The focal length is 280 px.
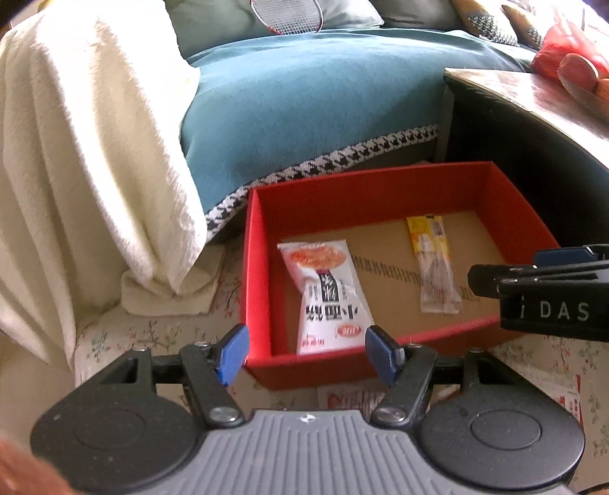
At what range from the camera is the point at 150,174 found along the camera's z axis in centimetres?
20.2

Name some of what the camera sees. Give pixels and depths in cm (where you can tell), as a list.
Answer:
- printed paper (350, 398): 20.8 cm
- slim yellow-and-clear snack stick pack (434, 274)
- white noodle-snack packet (327, 297): 23.6 cm
- cream throw (88, 152): 15.3 cm
- red box (263, 267)

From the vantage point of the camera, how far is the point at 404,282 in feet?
0.872

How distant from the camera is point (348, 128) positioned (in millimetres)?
284

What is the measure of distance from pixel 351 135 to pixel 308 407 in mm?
276

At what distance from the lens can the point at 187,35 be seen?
0.490 m

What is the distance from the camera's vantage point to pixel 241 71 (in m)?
0.316

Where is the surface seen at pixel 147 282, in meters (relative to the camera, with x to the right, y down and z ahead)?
(-0.150, 0.017, 0.239)

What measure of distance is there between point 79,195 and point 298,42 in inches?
22.01

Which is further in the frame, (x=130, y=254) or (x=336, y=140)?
(x=336, y=140)

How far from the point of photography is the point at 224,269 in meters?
0.308

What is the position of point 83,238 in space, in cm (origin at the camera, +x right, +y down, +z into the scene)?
(-21.9, -2.6, 21.6)

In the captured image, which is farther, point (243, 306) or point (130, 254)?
point (130, 254)

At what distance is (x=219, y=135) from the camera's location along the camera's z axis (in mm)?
244

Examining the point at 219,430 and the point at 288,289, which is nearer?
the point at 219,430

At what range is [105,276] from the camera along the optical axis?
0.862ft

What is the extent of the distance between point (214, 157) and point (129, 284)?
0.571 ft

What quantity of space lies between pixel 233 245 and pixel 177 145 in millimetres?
153
